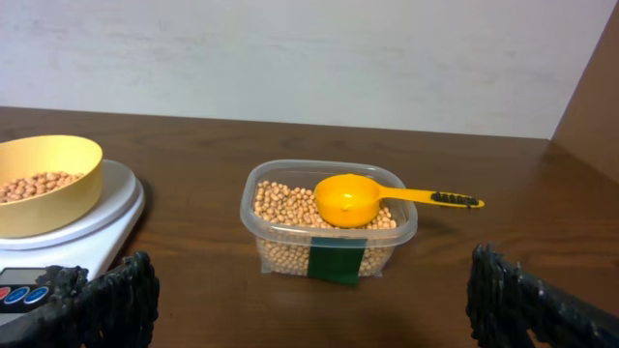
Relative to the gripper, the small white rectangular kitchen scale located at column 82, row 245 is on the left.
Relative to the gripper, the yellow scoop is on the right.
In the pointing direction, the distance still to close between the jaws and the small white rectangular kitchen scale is six inches.
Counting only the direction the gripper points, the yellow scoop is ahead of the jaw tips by eight inches.
